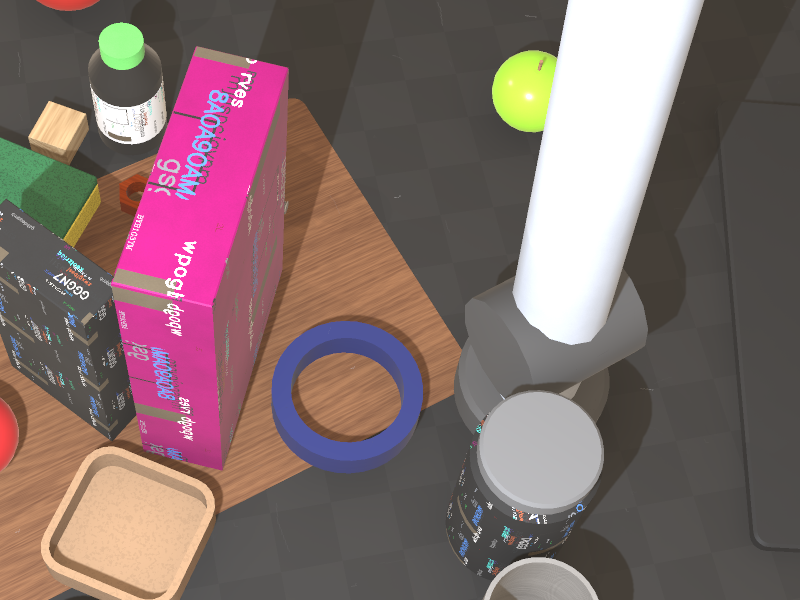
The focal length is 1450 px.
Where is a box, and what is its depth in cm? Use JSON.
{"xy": [62, 323], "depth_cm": 83.0}
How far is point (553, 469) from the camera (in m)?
0.825
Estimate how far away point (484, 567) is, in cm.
92.3
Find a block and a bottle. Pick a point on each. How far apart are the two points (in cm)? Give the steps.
Block: pixel (59, 132), depth ~ 104.5 cm
Bottle: pixel (127, 91), depth ~ 100.0 cm
Difference across the image ~ 6.2 cm
Depth difference = 104.5 - 100.0 = 4.5 cm
Total distance = sqrt(difference across the image**2 + depth difference**2) = sqrt(6.2**2 + 4.5**2) = 7.7 cm
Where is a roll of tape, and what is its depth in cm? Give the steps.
Pixel: (365, 346)
Edges: (271, 397), (422, 397)
Size in pixels = 422 - 271 = 151 px
Physical size ~ 10.1 cm
Distance = focal length * physical size / size in pixels = 1450 * 10.1 / 151 = 97.0 cm
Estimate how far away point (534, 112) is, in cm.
106.6
